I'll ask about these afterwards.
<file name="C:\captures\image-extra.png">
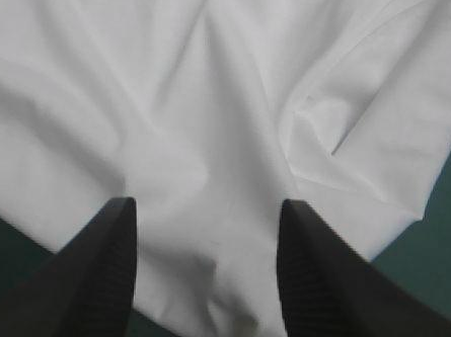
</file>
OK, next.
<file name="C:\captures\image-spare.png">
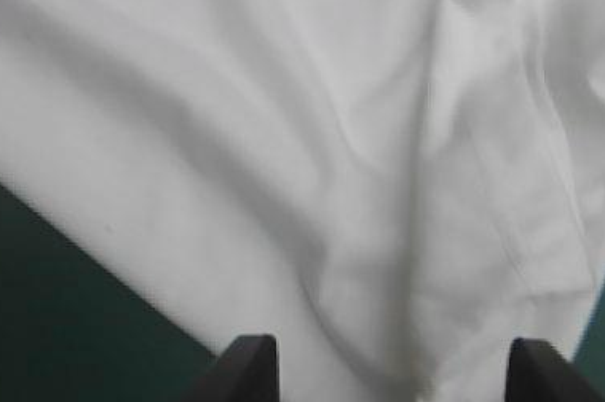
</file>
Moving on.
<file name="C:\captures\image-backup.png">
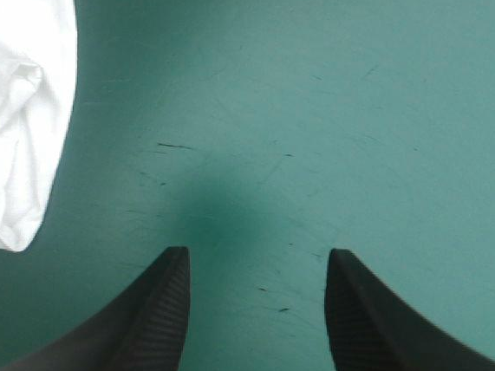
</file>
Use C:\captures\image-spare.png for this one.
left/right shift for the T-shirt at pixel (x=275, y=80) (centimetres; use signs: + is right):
-4
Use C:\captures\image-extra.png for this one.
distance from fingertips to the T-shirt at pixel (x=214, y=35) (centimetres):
18
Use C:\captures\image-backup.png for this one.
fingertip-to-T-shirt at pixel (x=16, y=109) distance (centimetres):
19
